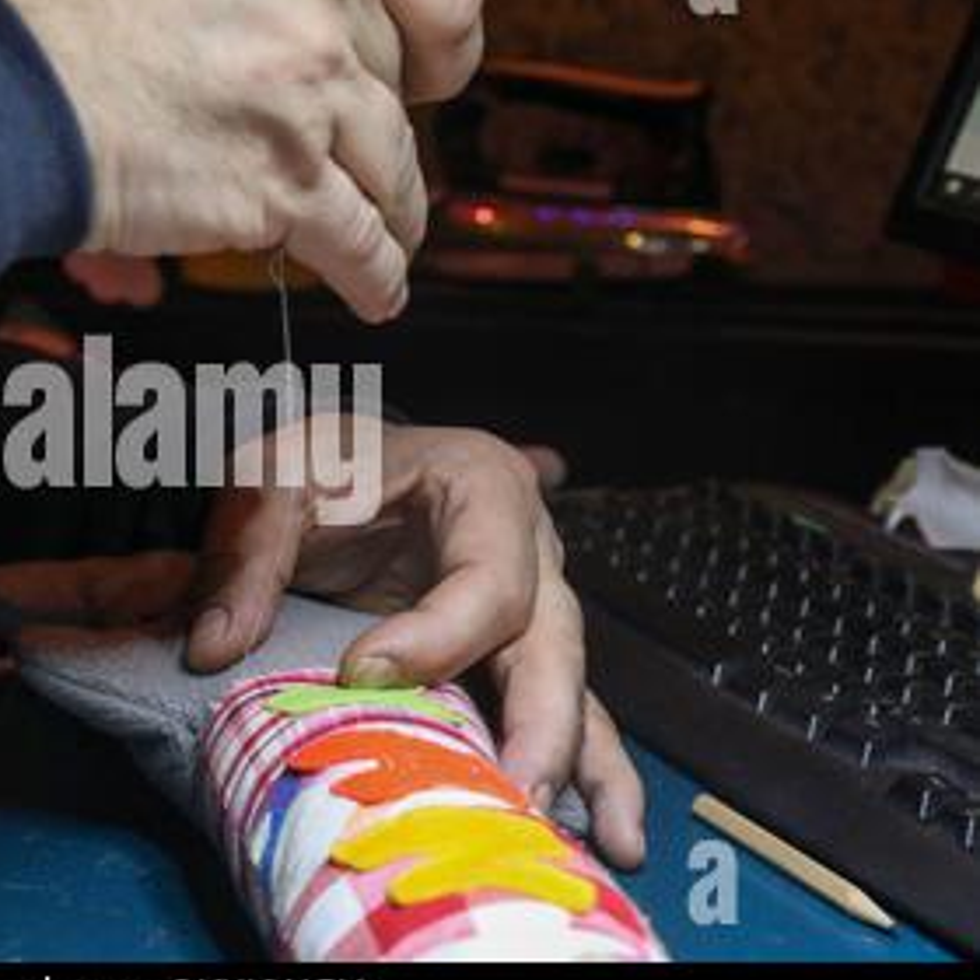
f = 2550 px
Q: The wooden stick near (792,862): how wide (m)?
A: 0.008 meters
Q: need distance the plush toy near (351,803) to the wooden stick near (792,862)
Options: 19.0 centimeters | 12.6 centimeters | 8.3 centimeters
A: 19.0 centimeters
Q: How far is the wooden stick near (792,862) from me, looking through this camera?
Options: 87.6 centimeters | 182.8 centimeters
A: 87.6 centimeters
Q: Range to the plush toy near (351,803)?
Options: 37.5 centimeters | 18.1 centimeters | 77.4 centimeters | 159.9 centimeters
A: 77.4 centimeters
